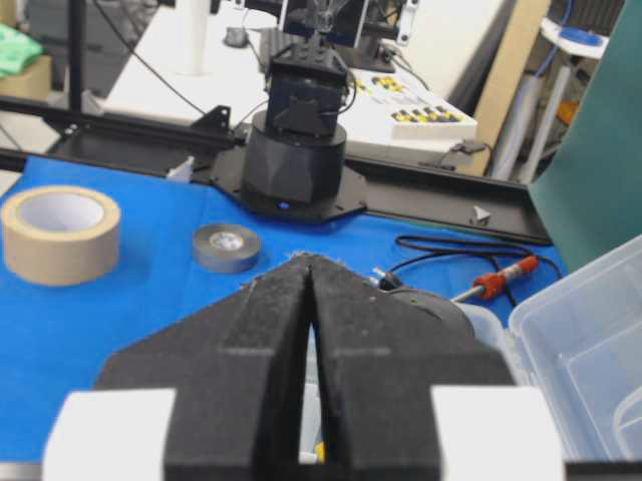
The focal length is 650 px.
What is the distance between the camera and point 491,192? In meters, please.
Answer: I'd say 0.928 m.
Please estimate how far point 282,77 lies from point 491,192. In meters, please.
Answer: About 0.361 m apart.
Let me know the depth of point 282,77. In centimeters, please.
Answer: Roughly 74.2 cm from the viewpoint.
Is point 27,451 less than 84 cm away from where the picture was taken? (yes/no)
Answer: yes
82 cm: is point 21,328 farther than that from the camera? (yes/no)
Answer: no
